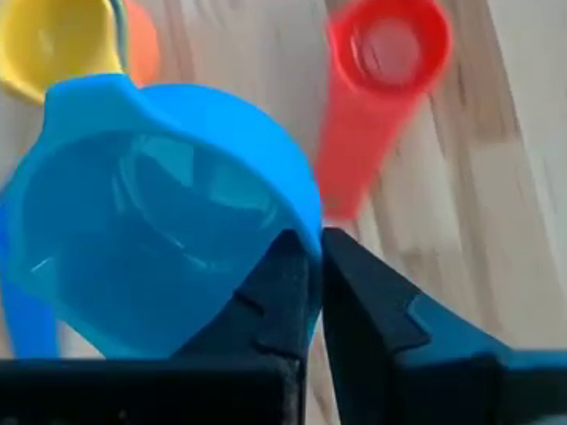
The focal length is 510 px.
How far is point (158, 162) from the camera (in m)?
0.13
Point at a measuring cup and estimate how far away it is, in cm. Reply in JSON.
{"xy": [159, 186], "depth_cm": 12.9}
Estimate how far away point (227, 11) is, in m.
0.32
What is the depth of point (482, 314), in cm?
28.0
